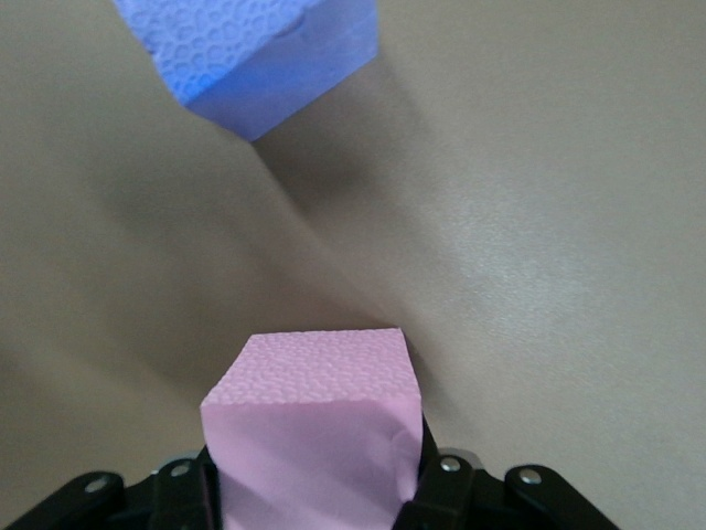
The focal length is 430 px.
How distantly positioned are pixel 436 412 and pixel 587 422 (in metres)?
0.060

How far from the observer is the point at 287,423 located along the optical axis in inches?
4.54

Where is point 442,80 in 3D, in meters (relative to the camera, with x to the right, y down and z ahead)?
(0.032, -0.068, 0.154)

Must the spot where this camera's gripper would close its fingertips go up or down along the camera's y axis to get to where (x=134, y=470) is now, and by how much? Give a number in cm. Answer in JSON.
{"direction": "down", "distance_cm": 3.0}

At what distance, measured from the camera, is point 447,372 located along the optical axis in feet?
0.556

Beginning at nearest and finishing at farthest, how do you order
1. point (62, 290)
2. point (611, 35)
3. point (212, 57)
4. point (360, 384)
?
point (212, 57) → point (360, 384) → point (611, 35) → point (62, 290)

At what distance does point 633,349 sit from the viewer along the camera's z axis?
0.163m

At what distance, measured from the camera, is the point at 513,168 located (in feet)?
0.514

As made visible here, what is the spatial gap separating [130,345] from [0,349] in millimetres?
59

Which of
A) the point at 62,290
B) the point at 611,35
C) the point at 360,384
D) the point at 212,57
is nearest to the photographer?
the point at 212,57

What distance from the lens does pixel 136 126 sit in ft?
0.538

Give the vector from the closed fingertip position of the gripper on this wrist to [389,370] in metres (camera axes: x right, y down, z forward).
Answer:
(0.021, -0.027, -0.031)

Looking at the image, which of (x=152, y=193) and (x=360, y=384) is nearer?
(x=360, y=384)

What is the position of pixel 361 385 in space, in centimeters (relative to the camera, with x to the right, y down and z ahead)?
(0.2, 3.4, 12.3)

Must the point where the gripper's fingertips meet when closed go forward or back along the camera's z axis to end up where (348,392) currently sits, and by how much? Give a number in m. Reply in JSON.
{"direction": "back", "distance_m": 0.045}

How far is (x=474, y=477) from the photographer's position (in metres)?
0.111

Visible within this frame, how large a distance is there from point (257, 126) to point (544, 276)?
12.0cm

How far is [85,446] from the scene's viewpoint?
0.185m

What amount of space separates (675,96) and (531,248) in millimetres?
72

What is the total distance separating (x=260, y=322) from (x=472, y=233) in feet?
0.296

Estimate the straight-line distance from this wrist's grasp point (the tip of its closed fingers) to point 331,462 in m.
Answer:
0.047

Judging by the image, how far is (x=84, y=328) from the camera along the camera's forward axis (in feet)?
0.583

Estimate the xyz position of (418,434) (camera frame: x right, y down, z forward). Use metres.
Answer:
(0.017, 0.045, 0.115)

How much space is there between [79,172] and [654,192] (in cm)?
22.0

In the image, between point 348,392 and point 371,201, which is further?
point 371,201

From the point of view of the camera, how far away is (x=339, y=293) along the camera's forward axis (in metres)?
0.168

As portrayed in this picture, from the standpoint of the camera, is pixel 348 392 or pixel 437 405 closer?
pixel 348 392
